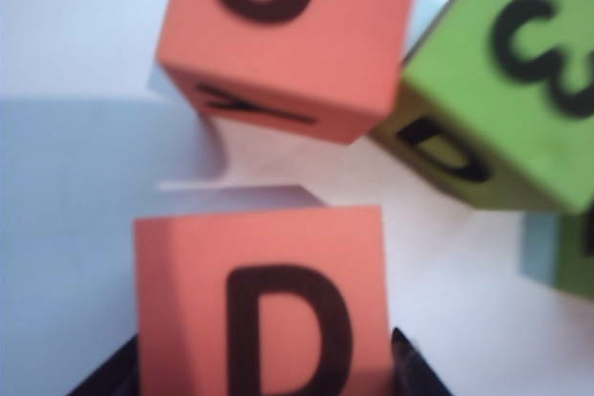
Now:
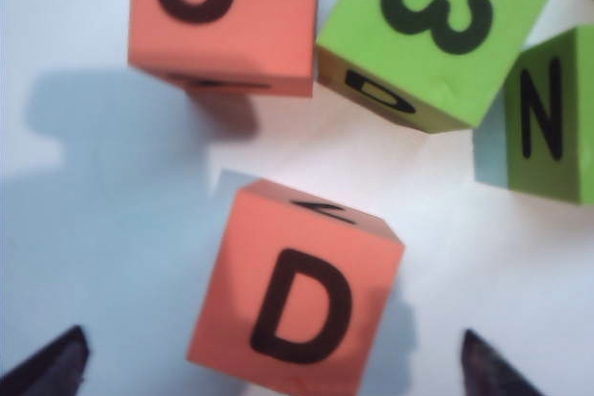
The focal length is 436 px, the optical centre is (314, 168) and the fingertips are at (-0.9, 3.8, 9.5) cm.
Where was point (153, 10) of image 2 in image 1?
out of view
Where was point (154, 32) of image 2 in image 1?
[198, 24]
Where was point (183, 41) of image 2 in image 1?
[233, 43]
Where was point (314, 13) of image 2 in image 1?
[404, 37]
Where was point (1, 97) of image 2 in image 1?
out of view
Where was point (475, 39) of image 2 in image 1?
[588, 108]
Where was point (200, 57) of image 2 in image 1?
[252, 66]
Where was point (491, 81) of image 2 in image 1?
out of view
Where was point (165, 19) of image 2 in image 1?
[215, 10]
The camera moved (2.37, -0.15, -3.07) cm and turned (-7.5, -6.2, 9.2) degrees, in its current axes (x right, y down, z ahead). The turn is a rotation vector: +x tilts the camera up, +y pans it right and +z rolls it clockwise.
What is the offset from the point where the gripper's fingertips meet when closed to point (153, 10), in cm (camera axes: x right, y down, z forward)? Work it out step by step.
Same point in image 1: out of view, so can't triangulate
Depth ≈ 11.9 cm
Right of the camera = (x − centre x) × depth / focal length = (153 − 314) × 11.9 / 436 = -4.4 cm
Down from the camera = (y − centre y) × depth / focal length = (10 − 168) × 11.9 / 436 = -4.3 cm
Offset = (right, down, depth) − fingertips = (-4.4, -4.3, 11.9) − (-0.9, 3.8, 9.5) = (-3.5, -8.1, 2.4) cm
Is that point where the fingertips would close? no
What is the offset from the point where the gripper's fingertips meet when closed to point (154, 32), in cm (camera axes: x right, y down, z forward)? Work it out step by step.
Same point in image 1: (198, 24)
Lens distortion: small
Corrected for the turn = (198, 24) rotated by (7.5, 6.2, -9.2) degrees = (216, -20)
Parallax in x = 216 − 154 = 62 px
Pixels from centre = 216 − 314 = -98 px
Depth = (focal length × move right − pixels from centre × move ahead) / parallax = (436 × 2.37 − (-98) × (-3.07)) / 62 = (1033.32 − 300.86) / 62 = 732.46 / 62 = 11.8 cm
Right of the camera = (x − centre x) × depth / focal length = (154 − 314) × 11.8 / 436 = -4.3 cm
Down from the camera = (y − centre y) × depth / focal length = (32 − 168) × 11.8 / 436 = -3.7 cm
Offset = (right, down, depth) − fingertips = (-4.3, -3.7, 11.8) − (-0.9, 3.8, 9.5) = (-3.4, -7.5, 2.3) cm
Is that point where the fingertips would close? no
